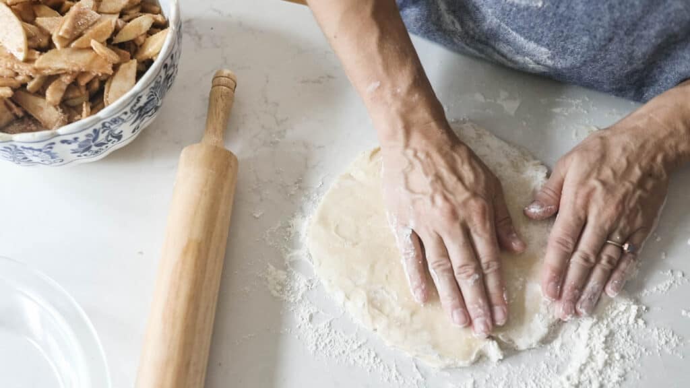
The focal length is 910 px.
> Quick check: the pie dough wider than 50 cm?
no
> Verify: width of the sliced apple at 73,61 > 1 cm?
yes
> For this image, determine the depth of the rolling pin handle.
88.4 cm
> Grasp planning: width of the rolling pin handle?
2.2 cm
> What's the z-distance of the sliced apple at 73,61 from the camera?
80.5 cm
